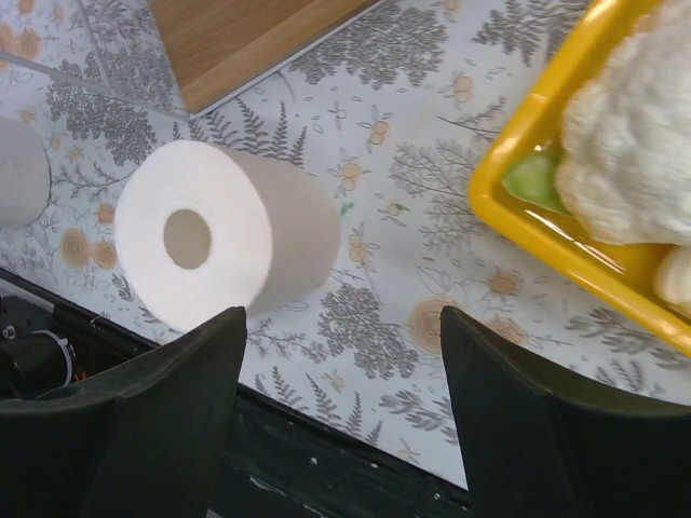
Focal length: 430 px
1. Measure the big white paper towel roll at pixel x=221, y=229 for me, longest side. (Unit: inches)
5.6
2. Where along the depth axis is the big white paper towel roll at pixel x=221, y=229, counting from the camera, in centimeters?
23.3
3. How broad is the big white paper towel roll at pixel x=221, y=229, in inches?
3.6
